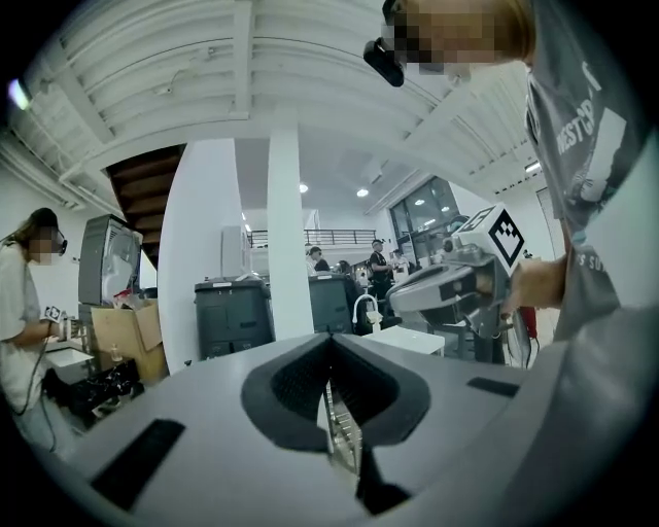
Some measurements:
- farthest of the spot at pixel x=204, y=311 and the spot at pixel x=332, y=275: spot at pixel x=332, y=275
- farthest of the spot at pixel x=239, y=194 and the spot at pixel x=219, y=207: spot at pixel x=239, y=194
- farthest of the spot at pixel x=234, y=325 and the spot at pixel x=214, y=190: spot at pixel x=214, y=190
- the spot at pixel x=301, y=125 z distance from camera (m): 1.1
